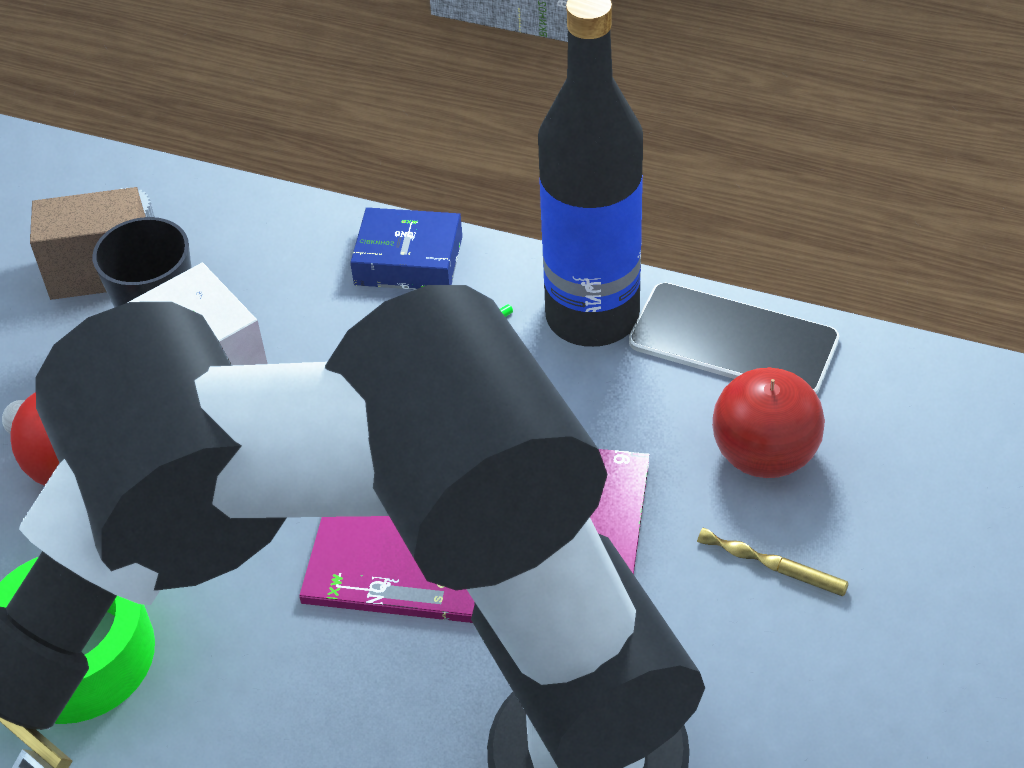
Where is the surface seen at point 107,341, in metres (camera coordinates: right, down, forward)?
(-0.196, -0.021, 0.830)

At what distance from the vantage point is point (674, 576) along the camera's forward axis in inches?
47.56

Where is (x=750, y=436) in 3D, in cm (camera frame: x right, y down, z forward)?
(16.9, 3.7, 121.3)

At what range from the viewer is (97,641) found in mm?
1194

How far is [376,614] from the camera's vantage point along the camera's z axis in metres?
1.198

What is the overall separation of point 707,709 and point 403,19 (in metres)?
1.973

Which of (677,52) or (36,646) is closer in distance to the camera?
(36,646)

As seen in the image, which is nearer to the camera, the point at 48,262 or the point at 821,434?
the point at 821,434

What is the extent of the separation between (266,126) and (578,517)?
2.036 metres

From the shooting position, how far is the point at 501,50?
283.3cm

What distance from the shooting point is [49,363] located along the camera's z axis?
33.22 inches

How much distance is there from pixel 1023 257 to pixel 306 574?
1572 mm

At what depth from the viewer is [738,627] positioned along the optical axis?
117.8 centimetres

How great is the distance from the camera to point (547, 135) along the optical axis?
4.009 ft

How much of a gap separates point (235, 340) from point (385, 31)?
1.756 meters

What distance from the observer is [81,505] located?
2.662 feet

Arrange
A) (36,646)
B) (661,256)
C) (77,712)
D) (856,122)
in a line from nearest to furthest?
1. (36,646)
2. (77,712)
3. (661,256)
4. (856,122)

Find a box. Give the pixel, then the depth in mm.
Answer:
(406, 248), 1395 mm
